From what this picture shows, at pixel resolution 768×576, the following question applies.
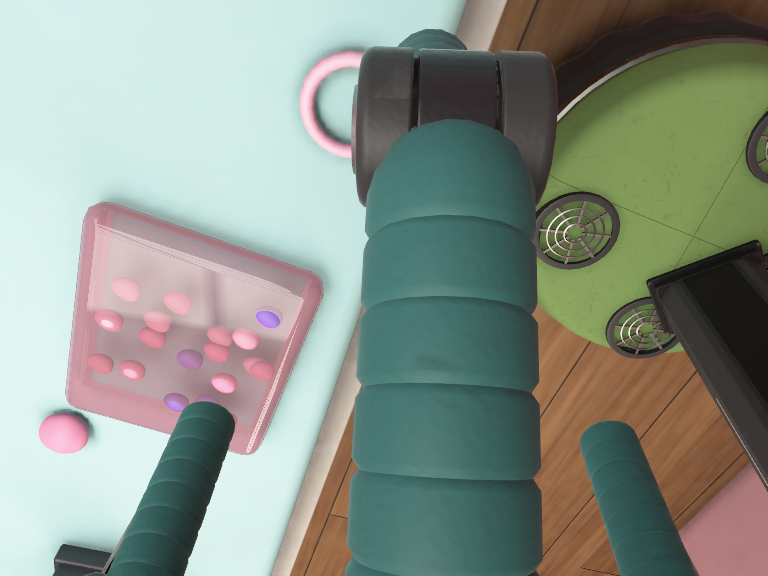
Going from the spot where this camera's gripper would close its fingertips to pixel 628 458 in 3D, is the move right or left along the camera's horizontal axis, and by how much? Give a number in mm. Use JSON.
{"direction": "right", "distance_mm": 49}

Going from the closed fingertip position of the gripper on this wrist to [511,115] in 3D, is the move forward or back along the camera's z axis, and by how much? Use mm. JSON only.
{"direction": "back", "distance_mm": 86}

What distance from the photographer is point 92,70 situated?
0.309 metres

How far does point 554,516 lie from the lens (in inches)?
68.00

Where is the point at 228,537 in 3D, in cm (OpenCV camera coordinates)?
(-14.9, 23.9, 55.4)

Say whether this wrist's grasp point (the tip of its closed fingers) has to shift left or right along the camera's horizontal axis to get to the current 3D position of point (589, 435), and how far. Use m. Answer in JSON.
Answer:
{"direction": "right", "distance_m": 0.044}

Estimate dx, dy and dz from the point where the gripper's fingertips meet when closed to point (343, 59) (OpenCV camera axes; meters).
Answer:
(-0.027, -0.127, 0.162)

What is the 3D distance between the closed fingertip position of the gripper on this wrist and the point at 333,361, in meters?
0.298

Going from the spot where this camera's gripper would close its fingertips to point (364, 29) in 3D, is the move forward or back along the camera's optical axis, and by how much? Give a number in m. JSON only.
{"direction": "forward", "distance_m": 0.161}

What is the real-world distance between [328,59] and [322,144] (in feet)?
0.148

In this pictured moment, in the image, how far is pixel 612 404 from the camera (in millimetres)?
1454

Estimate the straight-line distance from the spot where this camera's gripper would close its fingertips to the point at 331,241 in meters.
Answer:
0.239

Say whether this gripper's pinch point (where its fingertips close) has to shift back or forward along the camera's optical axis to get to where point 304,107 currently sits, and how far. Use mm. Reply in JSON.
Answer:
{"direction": "forward", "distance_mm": 177}

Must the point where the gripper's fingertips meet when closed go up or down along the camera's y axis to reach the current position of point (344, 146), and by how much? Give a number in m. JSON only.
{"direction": "up", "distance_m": 0.089}

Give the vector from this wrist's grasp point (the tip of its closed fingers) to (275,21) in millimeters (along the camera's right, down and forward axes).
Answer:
(-61, -145, 160)

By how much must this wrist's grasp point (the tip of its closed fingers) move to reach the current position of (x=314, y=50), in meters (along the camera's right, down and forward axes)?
(-0.042, -0.133, 0.167)

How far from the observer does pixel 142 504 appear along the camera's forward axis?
0.121m

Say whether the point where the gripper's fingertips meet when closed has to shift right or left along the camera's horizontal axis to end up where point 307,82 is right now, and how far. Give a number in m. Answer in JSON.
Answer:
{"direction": "left", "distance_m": 0.046}
